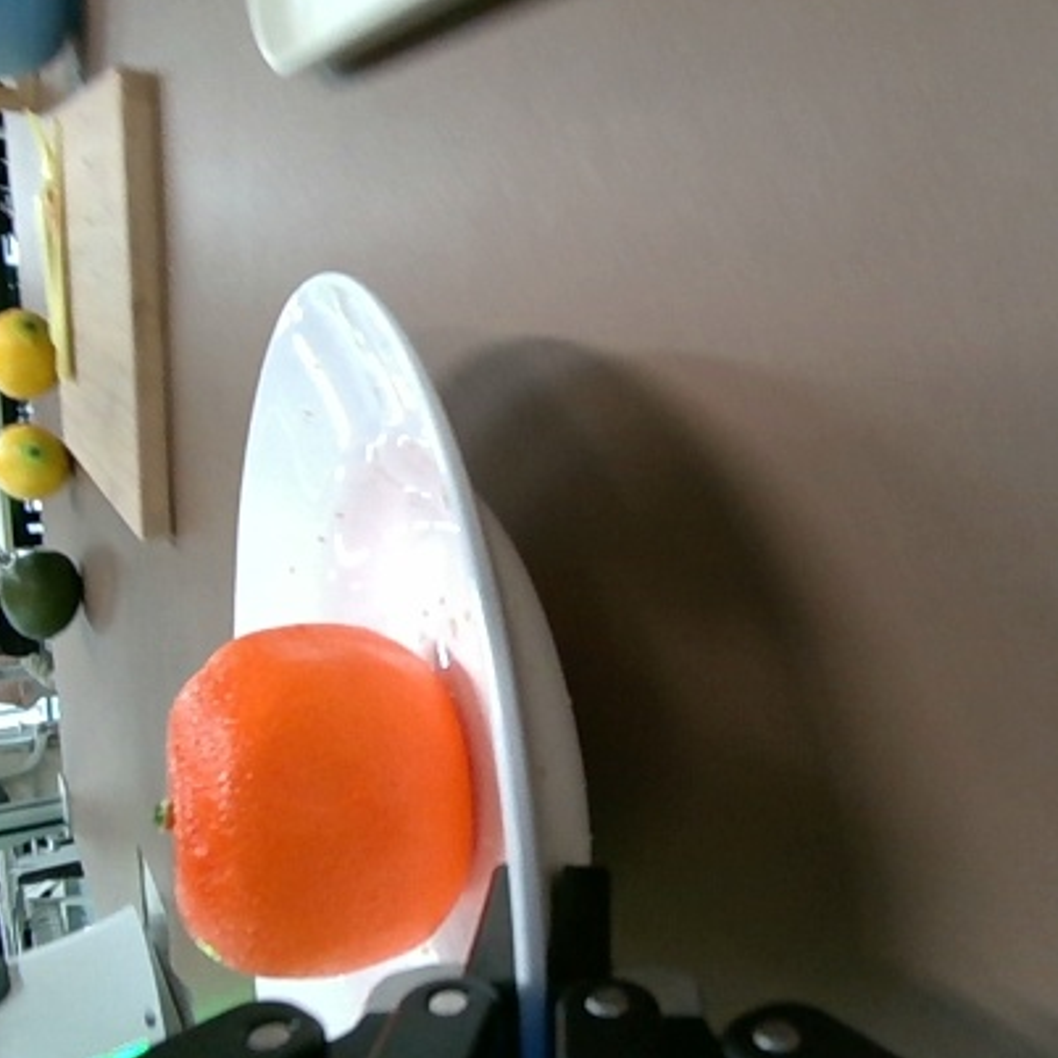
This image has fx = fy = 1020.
Teleop here, how wide is the orange at [317, 746] so I can set the jaws in inches? Roughly is fine.
-> 2 in.
